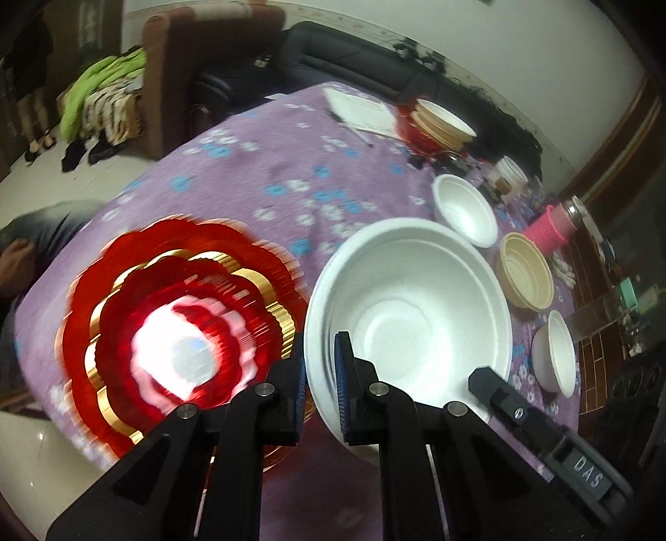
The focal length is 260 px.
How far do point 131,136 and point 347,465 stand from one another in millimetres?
1665

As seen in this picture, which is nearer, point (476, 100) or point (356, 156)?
point (356, 156)

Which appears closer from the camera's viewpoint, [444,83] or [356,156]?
[356,156]

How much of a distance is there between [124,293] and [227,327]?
9.4cm

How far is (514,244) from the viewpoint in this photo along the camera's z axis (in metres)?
0.364

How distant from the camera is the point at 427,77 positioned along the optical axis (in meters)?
1.044

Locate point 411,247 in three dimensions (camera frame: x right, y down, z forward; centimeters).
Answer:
(5.2, -1.4, 13.9)

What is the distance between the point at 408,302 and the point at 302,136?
1.101 feet

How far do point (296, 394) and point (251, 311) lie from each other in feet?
0.415

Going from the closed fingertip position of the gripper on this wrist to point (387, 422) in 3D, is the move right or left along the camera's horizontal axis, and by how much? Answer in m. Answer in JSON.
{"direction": "right", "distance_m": 0.020}

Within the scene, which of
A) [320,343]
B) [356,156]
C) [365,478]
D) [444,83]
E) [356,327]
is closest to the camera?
[320,343]

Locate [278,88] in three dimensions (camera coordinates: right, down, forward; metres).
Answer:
(-0.238, -1.056, 1.178)

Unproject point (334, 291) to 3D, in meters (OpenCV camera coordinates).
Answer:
(0.006, 0.008, 0.112)

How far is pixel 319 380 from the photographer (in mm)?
96

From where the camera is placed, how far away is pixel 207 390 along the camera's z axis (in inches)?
6.59

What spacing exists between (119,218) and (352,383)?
0.274 metres

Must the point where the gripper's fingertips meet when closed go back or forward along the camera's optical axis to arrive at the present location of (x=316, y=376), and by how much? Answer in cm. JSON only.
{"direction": "back", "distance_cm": 3.4}

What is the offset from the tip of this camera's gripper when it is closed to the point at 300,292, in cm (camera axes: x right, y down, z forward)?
(-1.4, -2.0, 6.0)

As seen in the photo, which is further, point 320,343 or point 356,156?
point 356,156

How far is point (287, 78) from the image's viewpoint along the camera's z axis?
1.177 metres

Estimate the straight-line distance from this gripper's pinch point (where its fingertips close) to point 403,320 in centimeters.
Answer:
5.7

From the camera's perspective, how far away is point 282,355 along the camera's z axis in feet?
0.589

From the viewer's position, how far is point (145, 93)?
0.814m

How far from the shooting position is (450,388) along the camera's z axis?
13.5cm

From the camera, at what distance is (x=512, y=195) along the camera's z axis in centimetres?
45.1

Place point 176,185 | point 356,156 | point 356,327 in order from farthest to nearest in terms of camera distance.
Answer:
point 356,156
point 176,185
point 356,327

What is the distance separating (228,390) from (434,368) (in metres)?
0.148
